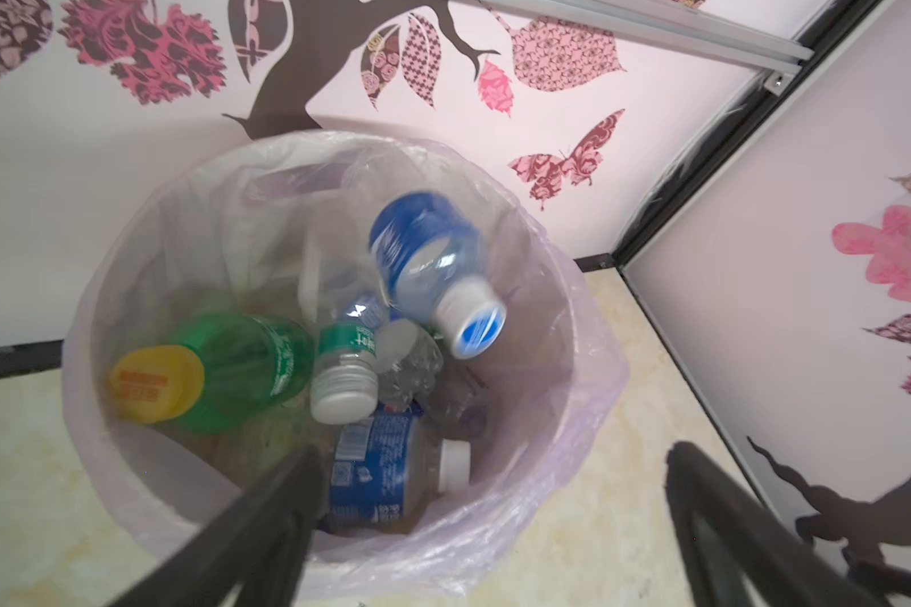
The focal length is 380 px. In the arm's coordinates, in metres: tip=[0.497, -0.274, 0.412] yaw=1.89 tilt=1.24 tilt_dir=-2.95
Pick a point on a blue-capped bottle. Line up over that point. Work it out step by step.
Blue-capped bottle: pixel (428, 251)
Where the gripper would land: (412, 533)
Error right in the picture: about -0.009 m (measured in the arm's xy plane; from this camera angle, the point appears right of the landing spot)
Error up in the picture: about 0.143 m
Picture right, in the arm's axes = (cos(yaw), sin(yaw)) = (cos(1.89), sin(1.89)) = (-0.314, 0.949)
Picture up, in the arm's axes = (-sin(yaw), cos(yaw)) = (-0.949, -0.314)
Move = error right * picture right + error up * picture up = -0.009 * (-0.314, 0.949) + 0.143 * (-0.949, -0.314) = (-0.133, -0.053) m
New position = tip + move = (0.497, -0.274) + (-0.133, -0.053) = (0.364, -0.327) m
Length of the move = sqrt((-0.133)^2 + (-0.053)^2) = 0.143 m
Lined up already (within 0.02 m)? 0.143 >= 0.02, so no
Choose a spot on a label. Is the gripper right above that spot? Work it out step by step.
Label: pixel (367, 481)
Where the gripper would land: (412, 533)
Error right in the picture: about -0.017 m
Error up in the picture: about 0.030 m
Picture right, in the arm's axes = (cos(yaw), sin(yaw)) = (cos(1.89), sin(1.89)) = (-0.314, 0.949)
Picture up, in the arm's axes = (-sin(yaw), cos(yaw)) = (-0.949, -0.314)
Move = error right * picture right + error up * picture up = -0.017 * (-0.314, 0.949) + 0.030 * (-0.949, -0.314) = (-0.023, -0.026) m
New position = tip + move = (0.497, -0.274) + (-0.023, -0.026) = (0.474, -0.300) m
Length of the move = sqrt((-0.023)^2 + (-0.026)^2) = 0.035 m
Lined up (within 0.02 m)? 0.035 >= 0.02, so no
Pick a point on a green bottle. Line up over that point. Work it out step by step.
Green bottle: pixel (235, 362)
Where the gripper would land: (412, 533)
Error right in the picture: about -0.099 m
Error up in the picture: about 0.075 m
Picture right, in the arm's axes = (cos(yaw), sin(yaw)) = (cos(1.89), sin(1.89)) = (-0.314, 0.949)
Picture up, in the arm's axes = (-sin(yaw), cos(yaw)) = (-0.949, -0.314)
Move = error right * picture right + error up * picture up = -0.099 * (-0.314, 0.949) + 0.075 * (-0.949, -0.314) = (-0.040, -0.118) m
New position = tip + move = (0.497, -0.274) + (-0.040, -0.118) = (0.457, -0.392) m
Length of the move = sqrt((-0.040)^2 + (-0.118)^2) = 0.125 m
Lined up already (within 0.02 m)? 0.125 >= 0.02, so no
